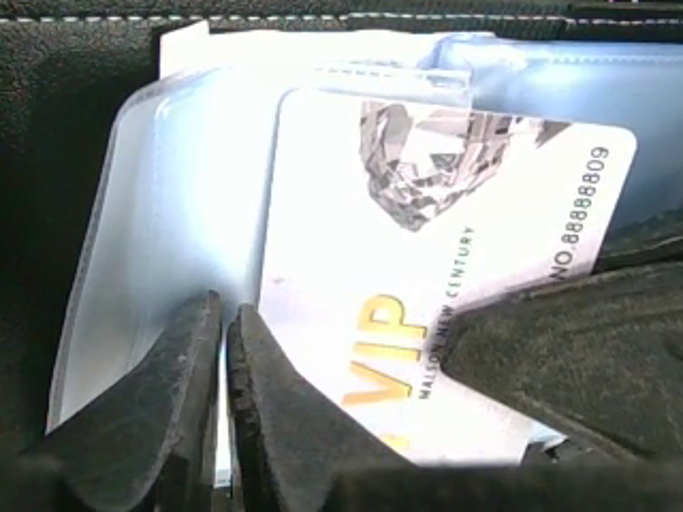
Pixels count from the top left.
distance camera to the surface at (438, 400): 165 millimeters
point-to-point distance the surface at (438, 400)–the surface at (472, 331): 24 millimeters
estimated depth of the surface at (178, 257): 136 millimeters
